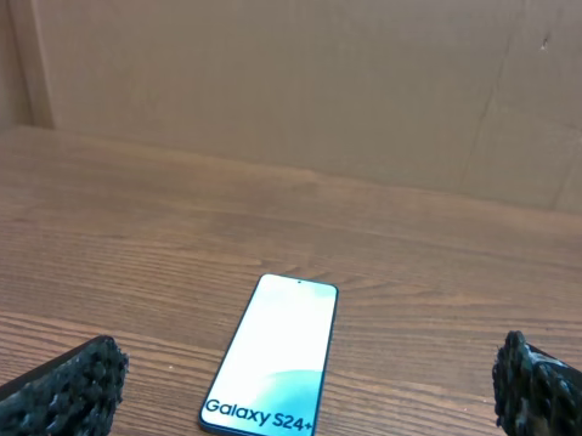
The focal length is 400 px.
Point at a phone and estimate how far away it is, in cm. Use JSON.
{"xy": [261, 401], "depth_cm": 26.0}
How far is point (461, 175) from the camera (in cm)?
60.5
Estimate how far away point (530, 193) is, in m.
0.605
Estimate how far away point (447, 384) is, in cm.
30.1
